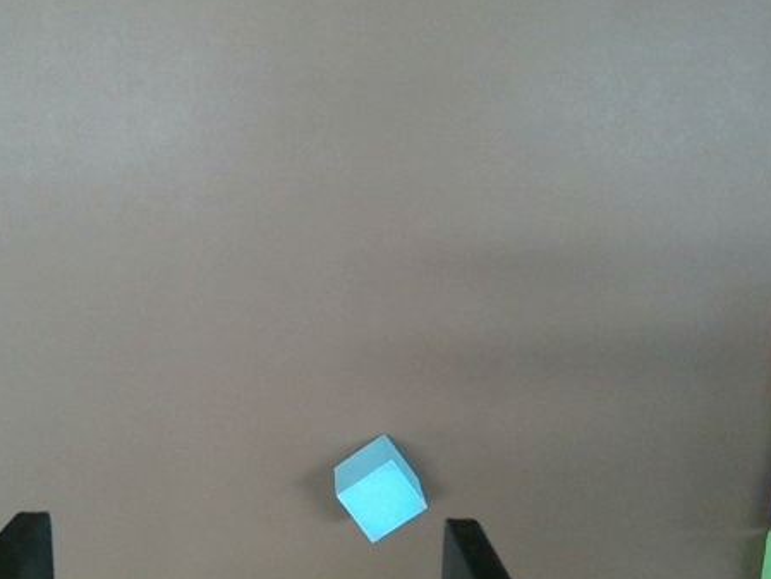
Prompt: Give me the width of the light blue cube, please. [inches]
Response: 2.7

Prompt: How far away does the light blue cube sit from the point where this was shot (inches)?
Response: 23.6

